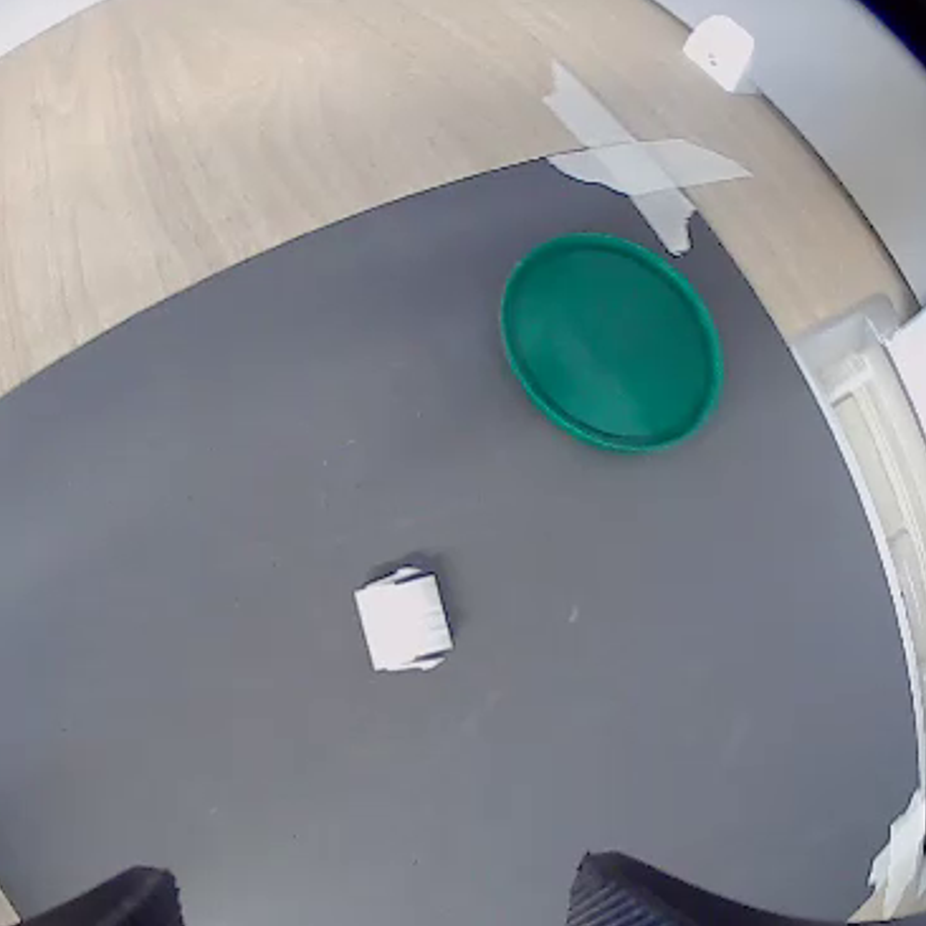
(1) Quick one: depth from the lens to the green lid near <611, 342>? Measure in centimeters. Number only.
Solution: 24.2
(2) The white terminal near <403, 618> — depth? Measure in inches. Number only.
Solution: 8.4
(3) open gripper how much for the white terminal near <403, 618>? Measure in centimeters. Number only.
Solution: 2.6
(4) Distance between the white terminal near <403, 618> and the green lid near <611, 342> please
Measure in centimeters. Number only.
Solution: 12.3
